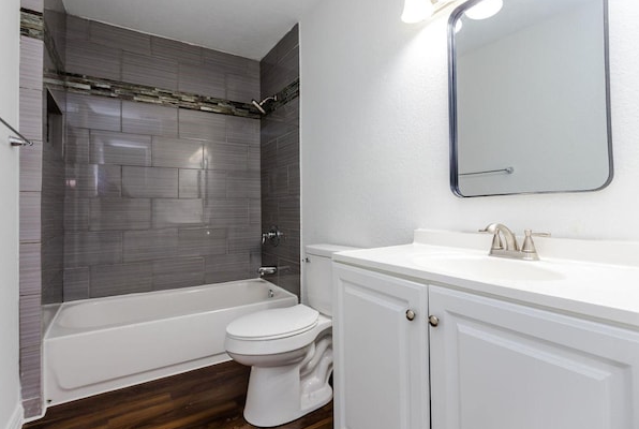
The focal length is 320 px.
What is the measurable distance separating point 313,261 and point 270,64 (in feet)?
6.35

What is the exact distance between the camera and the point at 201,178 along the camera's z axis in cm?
284

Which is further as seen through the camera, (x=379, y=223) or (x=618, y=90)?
(x=379, y=223)

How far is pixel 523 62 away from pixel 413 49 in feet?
1.74

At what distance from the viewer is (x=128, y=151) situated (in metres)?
2.58

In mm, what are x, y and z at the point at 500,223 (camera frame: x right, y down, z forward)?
(673, 33, 1188)

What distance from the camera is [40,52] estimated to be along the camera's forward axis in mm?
1677

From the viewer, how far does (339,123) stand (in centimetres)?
206

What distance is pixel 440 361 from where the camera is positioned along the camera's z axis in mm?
852

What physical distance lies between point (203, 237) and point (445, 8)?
7.91ft

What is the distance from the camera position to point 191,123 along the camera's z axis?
280cm

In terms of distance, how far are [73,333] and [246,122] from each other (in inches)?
80.8

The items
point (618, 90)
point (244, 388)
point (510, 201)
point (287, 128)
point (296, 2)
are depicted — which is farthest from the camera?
point (287, 128)

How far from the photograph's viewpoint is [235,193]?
300 cm

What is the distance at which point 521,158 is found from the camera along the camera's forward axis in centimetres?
116

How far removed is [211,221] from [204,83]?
47.8 inches

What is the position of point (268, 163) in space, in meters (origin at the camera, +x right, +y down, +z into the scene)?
(-0.46, -0.47, 2.97)

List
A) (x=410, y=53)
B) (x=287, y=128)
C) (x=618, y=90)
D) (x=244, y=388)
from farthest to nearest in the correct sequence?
(x=287, y=128) → (x=244, y=388) → (x=410, y=53) → (x=618, y=90)

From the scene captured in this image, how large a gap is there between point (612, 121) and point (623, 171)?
15cm

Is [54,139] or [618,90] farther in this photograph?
[54,139]

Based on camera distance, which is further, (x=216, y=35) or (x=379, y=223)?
(x=216, y=35)

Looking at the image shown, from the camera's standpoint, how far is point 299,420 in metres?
1.57

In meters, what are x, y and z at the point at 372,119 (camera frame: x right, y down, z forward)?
(0.30, -0.53, 1.79)
